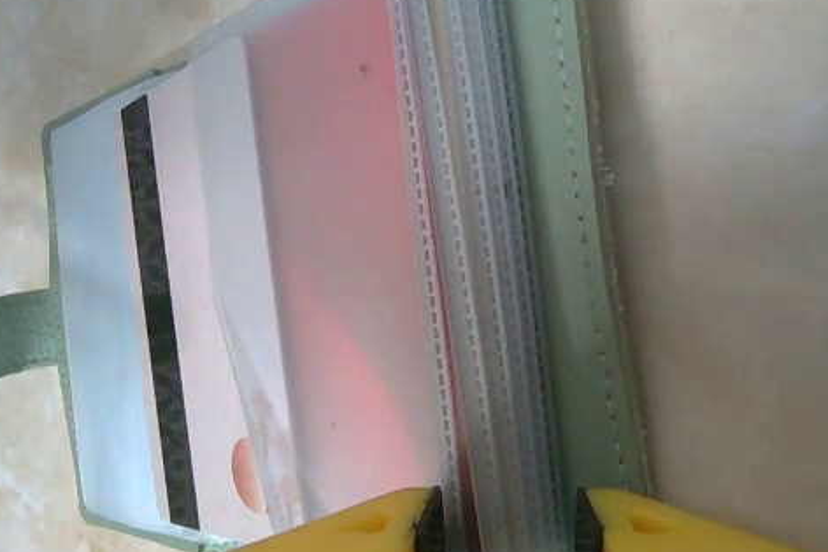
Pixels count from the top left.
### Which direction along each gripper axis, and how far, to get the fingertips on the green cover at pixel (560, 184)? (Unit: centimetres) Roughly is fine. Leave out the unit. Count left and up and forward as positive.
(-1, 4, 2)

